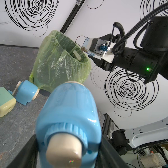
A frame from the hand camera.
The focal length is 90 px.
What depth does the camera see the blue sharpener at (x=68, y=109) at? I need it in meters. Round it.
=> around 0.07 m
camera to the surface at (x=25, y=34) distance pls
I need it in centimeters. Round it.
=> around 54 cm
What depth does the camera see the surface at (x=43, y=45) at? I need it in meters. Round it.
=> around 0.33 m
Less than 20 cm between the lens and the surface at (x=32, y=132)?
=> no
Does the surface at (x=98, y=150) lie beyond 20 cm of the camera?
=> no
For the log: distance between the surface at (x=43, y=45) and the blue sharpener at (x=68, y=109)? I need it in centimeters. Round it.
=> around 34 cm
